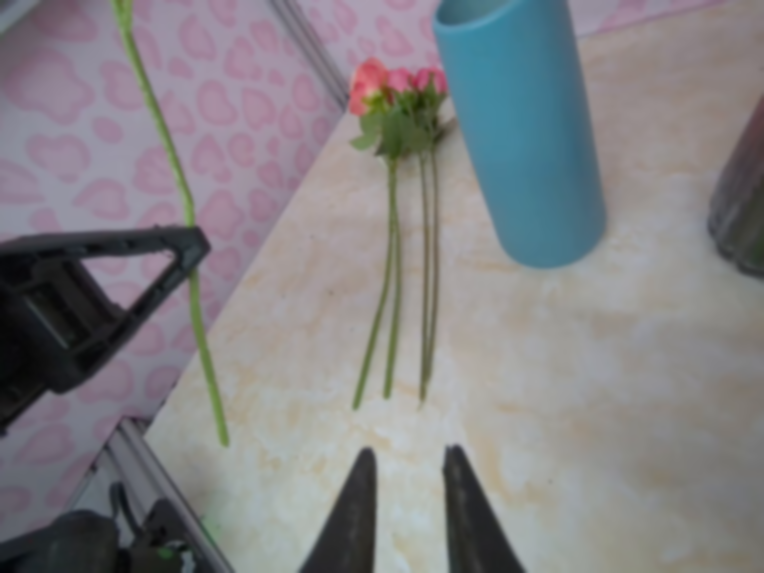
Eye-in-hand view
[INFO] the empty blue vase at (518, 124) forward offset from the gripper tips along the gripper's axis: 16.6 centimeters
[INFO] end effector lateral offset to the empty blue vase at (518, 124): 7.2 centimeters right
